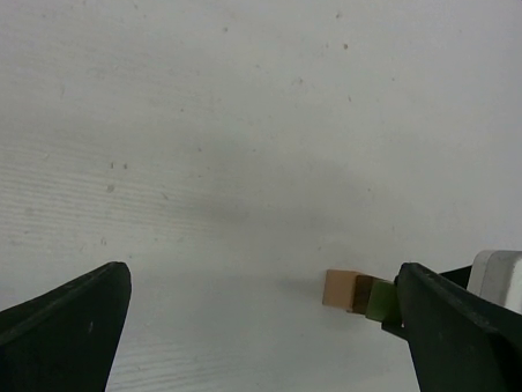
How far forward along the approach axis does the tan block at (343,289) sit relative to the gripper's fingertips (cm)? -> 11.5 cm
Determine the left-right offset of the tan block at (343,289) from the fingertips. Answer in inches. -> right 2.2 in
